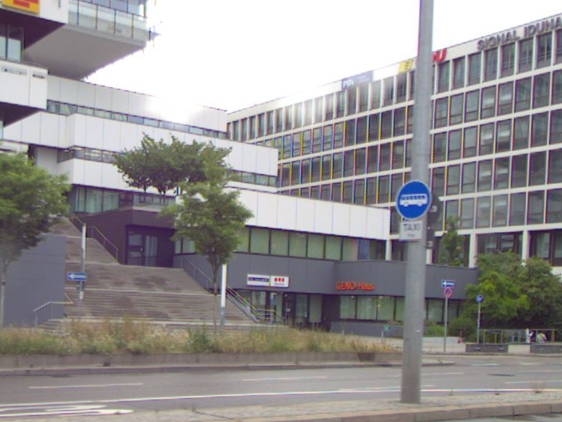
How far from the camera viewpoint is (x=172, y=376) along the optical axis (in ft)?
59.7

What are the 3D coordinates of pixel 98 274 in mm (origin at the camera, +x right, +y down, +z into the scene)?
(-11866, 3830, 50350)

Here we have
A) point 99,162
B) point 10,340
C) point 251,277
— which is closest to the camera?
point 10,340

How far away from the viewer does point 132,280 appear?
5133 centimetres

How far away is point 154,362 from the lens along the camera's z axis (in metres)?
22.2

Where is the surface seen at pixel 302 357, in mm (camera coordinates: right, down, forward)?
(665, 4602, 26136)

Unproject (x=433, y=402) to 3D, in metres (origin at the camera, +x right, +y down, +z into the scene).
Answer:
(2.27, 2.81, 12.43)

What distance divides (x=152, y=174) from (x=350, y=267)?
664 inches

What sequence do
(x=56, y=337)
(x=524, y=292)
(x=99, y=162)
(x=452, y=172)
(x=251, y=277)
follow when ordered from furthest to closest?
(x=452, y=172), (x=99, y=162), (x=524, y=292), (x=251, y=277), (x=56, y=337)

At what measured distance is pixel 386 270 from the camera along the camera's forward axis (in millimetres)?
58826

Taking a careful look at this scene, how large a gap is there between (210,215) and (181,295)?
944 inches

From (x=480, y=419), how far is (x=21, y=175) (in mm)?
14505

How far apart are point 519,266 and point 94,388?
5275cm

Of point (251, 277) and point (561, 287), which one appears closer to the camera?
point (251, 277)

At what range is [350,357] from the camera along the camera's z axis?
90.7 ft

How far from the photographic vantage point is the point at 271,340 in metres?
26.5

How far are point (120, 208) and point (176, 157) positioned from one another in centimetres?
668

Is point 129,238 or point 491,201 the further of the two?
point 491,201

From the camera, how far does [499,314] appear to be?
6014 centimetres

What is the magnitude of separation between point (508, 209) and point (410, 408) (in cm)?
6866

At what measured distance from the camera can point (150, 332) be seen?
23.6m

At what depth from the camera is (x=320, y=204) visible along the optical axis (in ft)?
196

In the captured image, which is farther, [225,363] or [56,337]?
[225,363]
